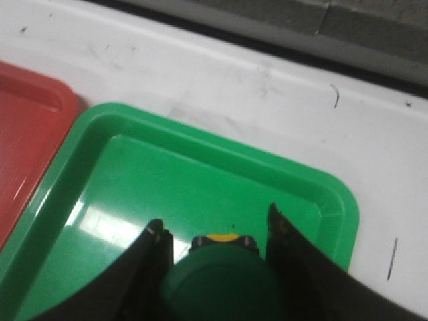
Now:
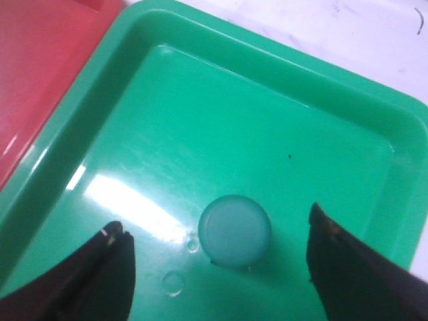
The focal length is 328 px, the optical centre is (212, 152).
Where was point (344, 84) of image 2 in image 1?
[268, 165]
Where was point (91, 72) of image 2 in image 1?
[54, 171]
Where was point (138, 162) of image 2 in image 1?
[101, 243]
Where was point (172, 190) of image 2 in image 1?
hidden
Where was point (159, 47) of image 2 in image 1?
[115, 136]
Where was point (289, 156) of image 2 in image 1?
[231, 226]
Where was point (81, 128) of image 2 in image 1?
[48, 220]
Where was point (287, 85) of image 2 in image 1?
[225, 164]
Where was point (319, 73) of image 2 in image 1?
[247, 156]
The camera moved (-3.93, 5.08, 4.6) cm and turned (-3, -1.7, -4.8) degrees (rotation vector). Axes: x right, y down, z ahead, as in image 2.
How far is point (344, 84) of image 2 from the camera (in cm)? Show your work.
In image 1: (268, 165)
Lens distortion: small
With the camera's turn undone = (268, 165) rotated by (3, 1.7, 4.8) degrees = (277, 153)
Shift in y = 153 - 84 = 69 px
Pixels from centre = 153 - 152 = 1 px
Depth = (focal length * move down - pixels from centre * move ahead) / shift = (328 * 5.08 - 1 * 4.6) / 69 = (1666.24 - 4.6) / 69 = 1661.64 / 69 = 24.1 cm
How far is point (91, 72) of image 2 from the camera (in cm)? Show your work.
In image 1: (54, 171)
Lens distortion: small
With the camera's turn undone = (54, 171) rotated by (3, 1.7, 4.8) degrees = (66, 141)
Shift in y = 141 - 72 = 69 px
Pixels from centre = 141 - 152 = -11 px
Depth = (focal length * move down - pixels from centre * move ahead) / shift = (328 * 5.08 - (-11) * 4.6) / 69 = (1666.24 - (-50.6)) / 69 = 1716.84 / 69 = 24.9 cm
